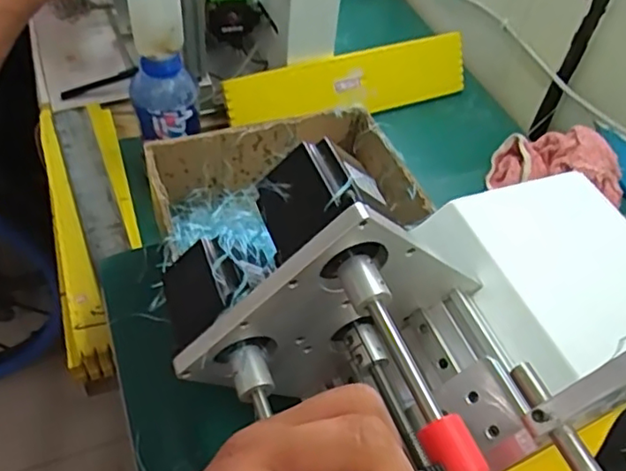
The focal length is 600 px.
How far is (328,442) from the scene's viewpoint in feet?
0.734

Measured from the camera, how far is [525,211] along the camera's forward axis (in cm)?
42.9

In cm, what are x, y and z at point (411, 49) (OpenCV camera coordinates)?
(13.4, -25.1, 81.3)

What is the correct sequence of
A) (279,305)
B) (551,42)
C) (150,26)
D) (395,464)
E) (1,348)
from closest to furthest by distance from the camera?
1. (395,464)
2. (279,305)
3. (150,26)
4. (551,42)
5. (1,348)

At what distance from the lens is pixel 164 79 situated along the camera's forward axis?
605mm

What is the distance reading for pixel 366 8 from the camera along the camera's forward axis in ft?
3.363

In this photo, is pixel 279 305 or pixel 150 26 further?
pixel 150 26

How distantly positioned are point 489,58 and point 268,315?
2.257ft

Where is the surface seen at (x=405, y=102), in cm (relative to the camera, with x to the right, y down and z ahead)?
(13.1, -18.8, 84.8)

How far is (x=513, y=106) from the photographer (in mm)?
844

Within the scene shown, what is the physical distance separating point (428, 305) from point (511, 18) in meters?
0.589

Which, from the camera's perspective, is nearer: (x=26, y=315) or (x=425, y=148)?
(x=425, y=148)

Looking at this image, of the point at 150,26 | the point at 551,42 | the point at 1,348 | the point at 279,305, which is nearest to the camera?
the point at 279,305

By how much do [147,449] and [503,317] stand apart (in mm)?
260

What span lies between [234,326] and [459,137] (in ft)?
2.000

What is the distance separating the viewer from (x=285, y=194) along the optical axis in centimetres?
31.1

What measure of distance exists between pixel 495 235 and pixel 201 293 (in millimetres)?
209

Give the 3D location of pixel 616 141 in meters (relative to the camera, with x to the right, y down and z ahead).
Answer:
(0.341, -0.105, 0.677)

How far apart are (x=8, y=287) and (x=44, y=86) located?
518 millimetres

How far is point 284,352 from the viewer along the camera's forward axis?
35.0 cm

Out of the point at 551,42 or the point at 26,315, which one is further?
the point at 26,315

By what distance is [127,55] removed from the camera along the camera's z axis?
858 millimetres

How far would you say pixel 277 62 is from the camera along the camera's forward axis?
810mm
